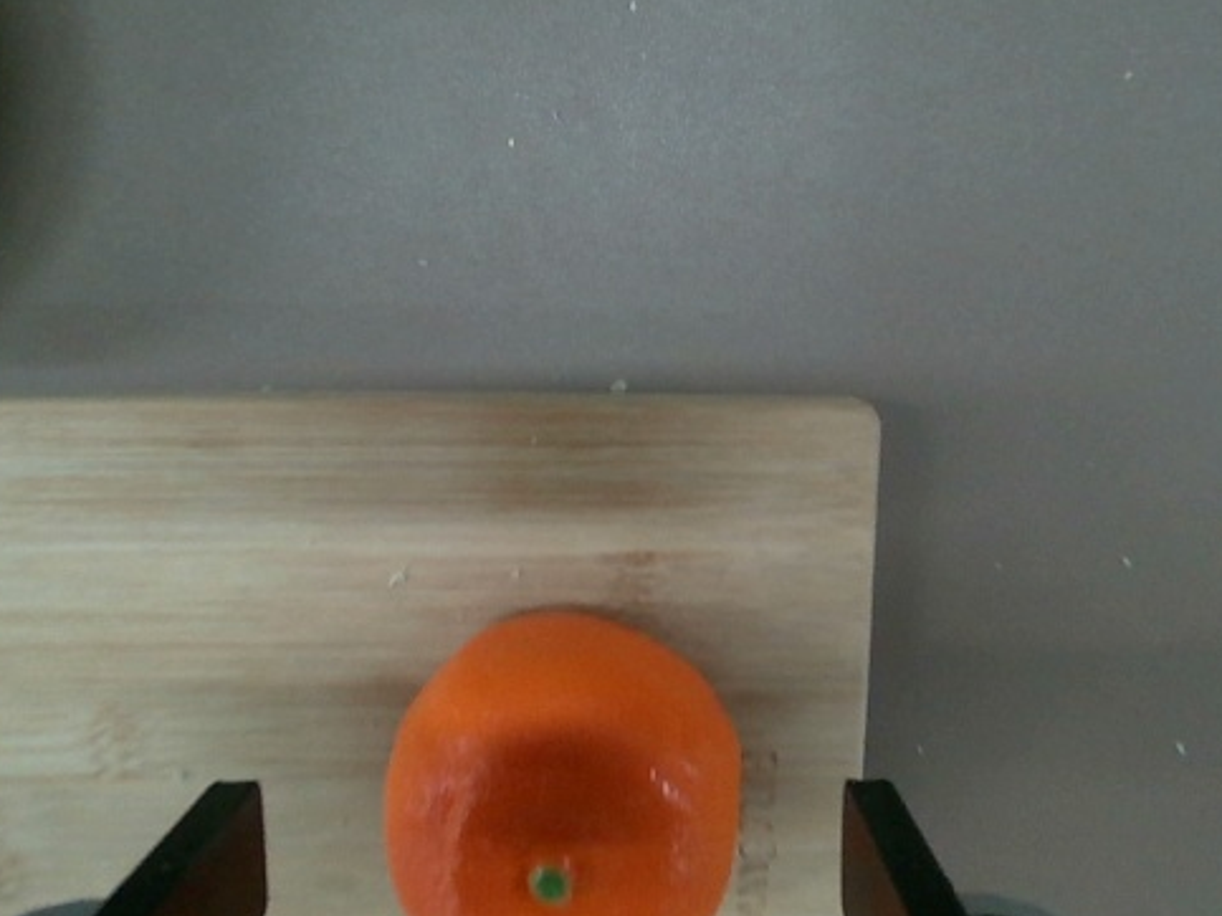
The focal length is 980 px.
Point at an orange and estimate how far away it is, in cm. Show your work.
Position in the image: (560, 805)
Edges: (385, 802), (740, 802)
Size in pixels = 740 − 385 = 355 px
Real size ≈ 7.0 cm
Distance from the camera = focal length × real size ÷ size in pixels = 980 × 7.0 ÷ 355 = 19.3 cm
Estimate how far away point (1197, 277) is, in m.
0.238
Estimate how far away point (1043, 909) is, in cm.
25.1
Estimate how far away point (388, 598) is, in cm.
22.9
